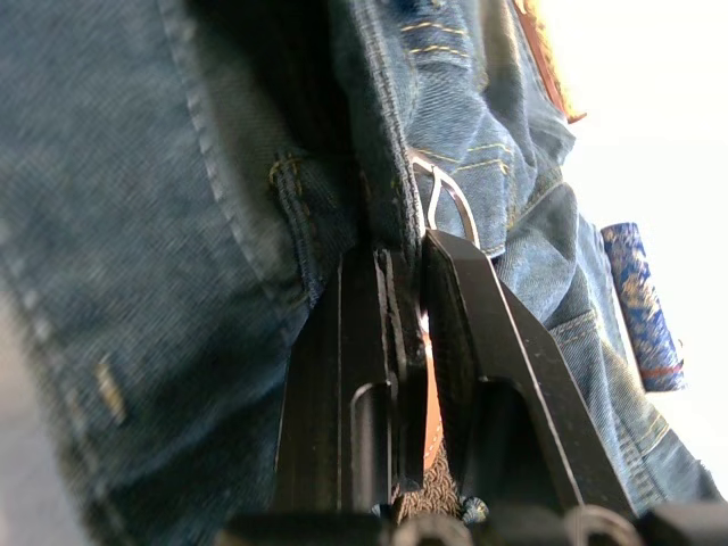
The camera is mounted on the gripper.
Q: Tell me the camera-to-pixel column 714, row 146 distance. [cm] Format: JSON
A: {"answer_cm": 50.6}
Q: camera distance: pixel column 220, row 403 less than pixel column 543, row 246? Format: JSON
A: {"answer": true}
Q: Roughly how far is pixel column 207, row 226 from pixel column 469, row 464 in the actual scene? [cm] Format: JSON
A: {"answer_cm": 6.1}
